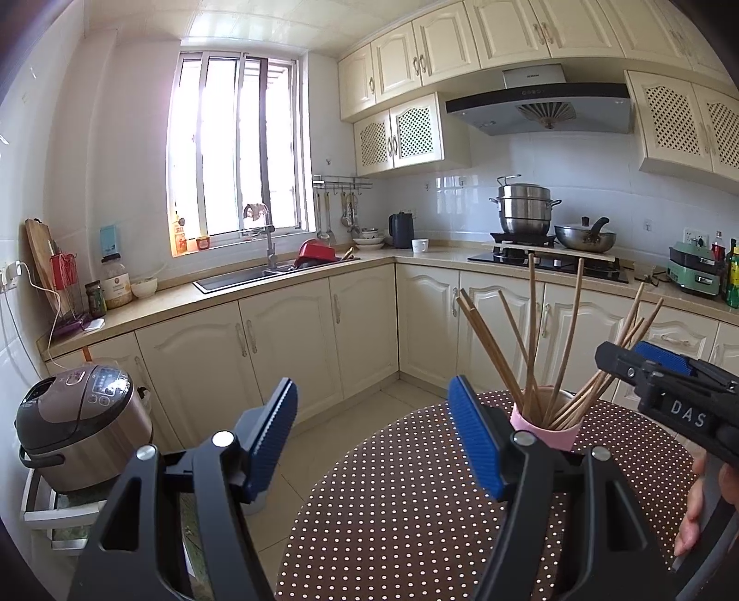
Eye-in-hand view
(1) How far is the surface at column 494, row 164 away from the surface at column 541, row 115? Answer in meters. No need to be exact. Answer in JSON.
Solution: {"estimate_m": 0.5}
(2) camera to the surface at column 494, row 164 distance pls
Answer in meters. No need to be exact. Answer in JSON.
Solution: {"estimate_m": 1.4}
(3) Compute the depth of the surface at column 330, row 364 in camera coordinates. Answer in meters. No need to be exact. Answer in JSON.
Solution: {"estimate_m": 1.4}
